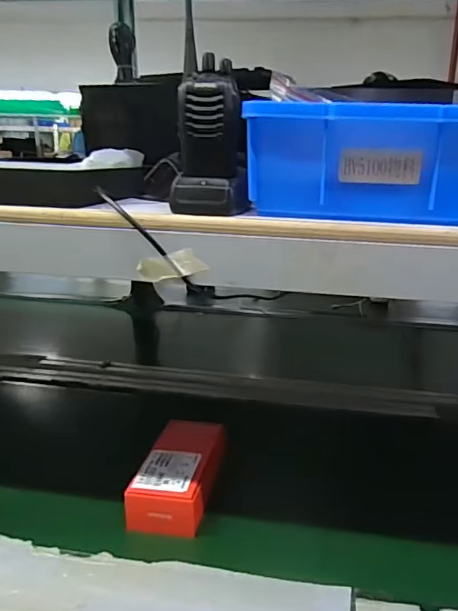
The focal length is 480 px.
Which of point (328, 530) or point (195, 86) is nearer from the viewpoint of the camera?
point (195, 86)

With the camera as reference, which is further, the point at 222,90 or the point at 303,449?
the point at 303,449

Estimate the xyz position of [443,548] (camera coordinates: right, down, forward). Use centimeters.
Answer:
(35.1, 39.6, 75.6)

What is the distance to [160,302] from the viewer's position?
1.56 metres

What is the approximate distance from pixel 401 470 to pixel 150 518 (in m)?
0.46

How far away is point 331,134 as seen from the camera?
405 millimetres

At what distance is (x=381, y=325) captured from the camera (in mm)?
1497

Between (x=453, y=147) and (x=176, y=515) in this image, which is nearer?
(x=453, y=147)

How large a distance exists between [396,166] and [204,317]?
1.39m

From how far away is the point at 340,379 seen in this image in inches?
61.85

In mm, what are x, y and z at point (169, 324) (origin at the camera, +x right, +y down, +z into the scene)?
(-205, 68, 1747)

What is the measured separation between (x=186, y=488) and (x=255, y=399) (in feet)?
1.16

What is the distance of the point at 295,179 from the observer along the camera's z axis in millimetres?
428

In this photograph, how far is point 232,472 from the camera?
0.92 m

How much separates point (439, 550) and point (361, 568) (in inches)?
5.28

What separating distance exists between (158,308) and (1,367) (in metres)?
0.54

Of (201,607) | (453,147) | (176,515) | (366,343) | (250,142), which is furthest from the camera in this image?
(366,343)

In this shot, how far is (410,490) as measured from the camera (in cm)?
81.7

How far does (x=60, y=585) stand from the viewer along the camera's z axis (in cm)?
55.2

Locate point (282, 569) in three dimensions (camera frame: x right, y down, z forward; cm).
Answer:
(9.6, 46.0, 83.7)

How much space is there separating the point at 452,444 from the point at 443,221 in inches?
21.18

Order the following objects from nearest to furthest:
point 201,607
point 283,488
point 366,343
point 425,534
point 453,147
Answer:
1. point 453,147
2. point 201,607
3. point 425,534
4. point 283,488
5. point 366,343

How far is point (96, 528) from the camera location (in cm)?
75.4
